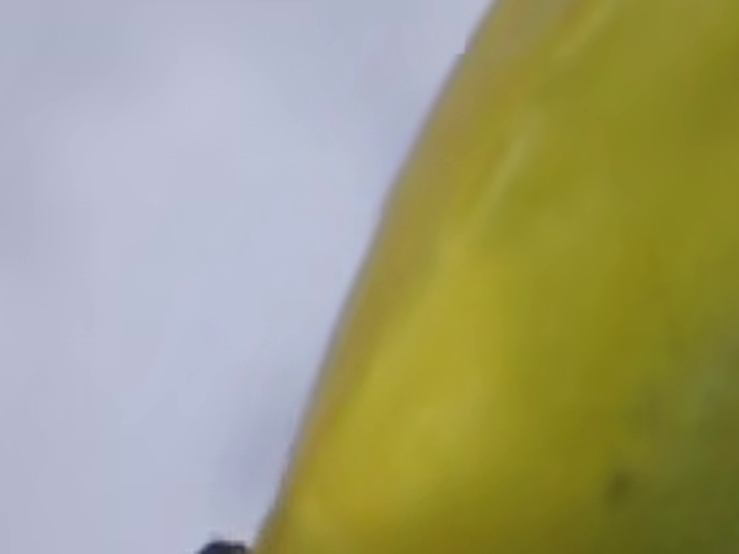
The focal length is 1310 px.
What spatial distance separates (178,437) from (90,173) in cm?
5.8

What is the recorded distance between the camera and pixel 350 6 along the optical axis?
0.282m

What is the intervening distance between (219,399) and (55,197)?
0.179 feet

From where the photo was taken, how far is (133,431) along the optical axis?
0.915ft

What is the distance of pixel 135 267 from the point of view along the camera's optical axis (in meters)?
0.281

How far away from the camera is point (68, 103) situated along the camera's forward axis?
0.936 feet

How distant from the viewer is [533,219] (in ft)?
0.247

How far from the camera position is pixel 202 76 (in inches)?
11.15

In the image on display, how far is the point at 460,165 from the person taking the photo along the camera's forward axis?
0.079 meters

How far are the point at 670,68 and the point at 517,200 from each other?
11mm

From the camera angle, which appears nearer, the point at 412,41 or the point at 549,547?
the point at 549,547

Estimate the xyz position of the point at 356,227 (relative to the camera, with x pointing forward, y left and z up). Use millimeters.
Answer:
(278, 3, 10)

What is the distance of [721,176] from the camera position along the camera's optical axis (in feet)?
0.244

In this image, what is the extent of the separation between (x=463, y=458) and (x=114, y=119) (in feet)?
0.724

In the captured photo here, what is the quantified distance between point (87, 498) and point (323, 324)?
0.061m

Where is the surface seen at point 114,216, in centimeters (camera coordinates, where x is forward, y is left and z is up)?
(28.2, 5.3, 1.3)

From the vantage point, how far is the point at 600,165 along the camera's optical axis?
7.5 centimetres

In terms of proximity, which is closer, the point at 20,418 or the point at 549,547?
the point at 549,547

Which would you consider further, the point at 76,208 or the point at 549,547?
the point at 76,208

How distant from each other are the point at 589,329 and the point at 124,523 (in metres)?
0.217

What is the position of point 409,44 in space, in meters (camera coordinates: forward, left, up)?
(0.280, -0.009, 0.049)
